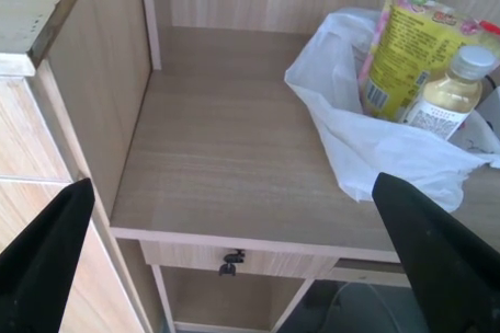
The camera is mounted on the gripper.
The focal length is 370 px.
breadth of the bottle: 5.3 cm
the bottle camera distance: 42.0 cm
